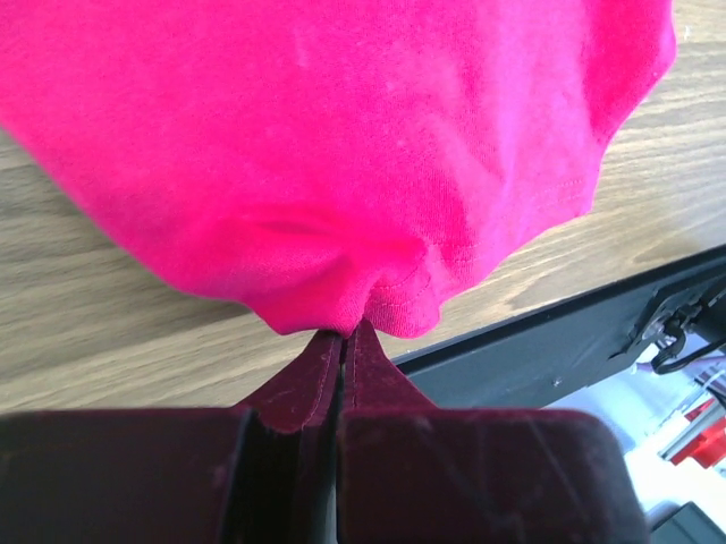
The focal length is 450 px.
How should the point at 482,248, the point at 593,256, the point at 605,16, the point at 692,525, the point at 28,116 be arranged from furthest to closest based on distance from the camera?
1. the point at 692,525
2. the point at 593,256
3. the point at 482,248
4. the point at 605,16
5. the point at 28,116

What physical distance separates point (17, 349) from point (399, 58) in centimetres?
12.9

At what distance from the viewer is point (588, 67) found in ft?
0.485

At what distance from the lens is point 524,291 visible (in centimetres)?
23.7

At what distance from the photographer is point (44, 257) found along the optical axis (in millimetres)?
107

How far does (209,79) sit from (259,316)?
0.080 metres

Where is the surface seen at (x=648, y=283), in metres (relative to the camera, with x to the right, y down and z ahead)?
(0.203, 0.004, 0.316)

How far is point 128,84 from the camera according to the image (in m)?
0.092

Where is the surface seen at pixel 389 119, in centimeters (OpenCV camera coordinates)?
(0.7, -4.6, 12.7)

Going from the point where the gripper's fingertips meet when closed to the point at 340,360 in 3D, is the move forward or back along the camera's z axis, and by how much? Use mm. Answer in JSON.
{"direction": "back", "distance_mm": 45}

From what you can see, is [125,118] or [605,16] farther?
[605,16]

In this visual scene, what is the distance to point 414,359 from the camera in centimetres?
23.8

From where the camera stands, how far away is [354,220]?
0.467 ft

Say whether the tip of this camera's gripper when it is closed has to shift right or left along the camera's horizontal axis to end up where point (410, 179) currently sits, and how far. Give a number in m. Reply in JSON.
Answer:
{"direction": "right", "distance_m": 0.020}

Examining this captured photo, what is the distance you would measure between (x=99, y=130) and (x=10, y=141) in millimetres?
16

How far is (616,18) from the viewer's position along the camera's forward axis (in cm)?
13.7

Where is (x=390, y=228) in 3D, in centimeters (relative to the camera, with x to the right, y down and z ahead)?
(0.8, -1.7, 15.1)

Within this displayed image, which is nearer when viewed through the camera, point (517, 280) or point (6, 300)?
point (6, 300)

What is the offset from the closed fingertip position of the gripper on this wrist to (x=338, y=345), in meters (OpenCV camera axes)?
(-0.001, 0.001, -0.035)

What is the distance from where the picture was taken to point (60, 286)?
0.371 ft

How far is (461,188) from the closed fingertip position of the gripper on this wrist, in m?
0.062

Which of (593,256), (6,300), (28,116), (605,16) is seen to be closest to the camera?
(28,116)

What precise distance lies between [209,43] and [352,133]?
43mm

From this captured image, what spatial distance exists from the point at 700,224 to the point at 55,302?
359mm

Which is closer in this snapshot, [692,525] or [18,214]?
[18,214]

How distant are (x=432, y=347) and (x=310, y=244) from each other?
124 millimetres

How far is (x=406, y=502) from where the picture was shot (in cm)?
2.9
